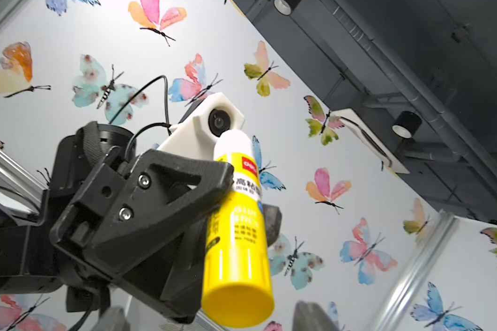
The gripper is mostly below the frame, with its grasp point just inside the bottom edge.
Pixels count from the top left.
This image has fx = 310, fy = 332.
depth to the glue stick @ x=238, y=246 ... 11 cm.
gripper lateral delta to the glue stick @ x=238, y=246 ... Right: 1 cm.
